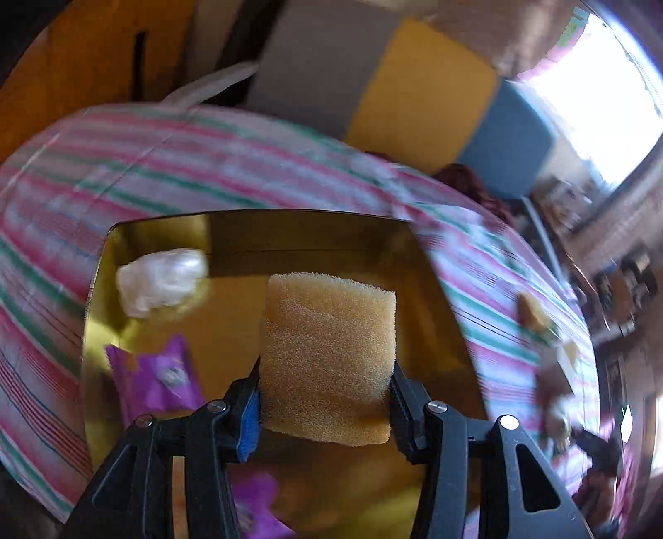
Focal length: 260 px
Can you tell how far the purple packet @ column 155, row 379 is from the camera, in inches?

4.8

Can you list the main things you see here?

I can see a sponge held in a black gripper, a gold tray, purple packets, a crumpled white item, a striped tablecloth and a chair back with grey, yellow and blue sections.

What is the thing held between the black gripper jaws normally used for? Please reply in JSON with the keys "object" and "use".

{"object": "sponge", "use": "wiping and cleaning surfaces or dishes"}

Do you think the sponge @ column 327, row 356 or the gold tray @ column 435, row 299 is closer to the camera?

sponge

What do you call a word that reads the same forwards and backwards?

A palindrome.

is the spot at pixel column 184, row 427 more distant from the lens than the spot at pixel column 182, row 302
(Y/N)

N.

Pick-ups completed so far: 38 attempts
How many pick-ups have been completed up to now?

So far, 38 pick-up attempts have been completed.

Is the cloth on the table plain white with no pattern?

No, it's striped.

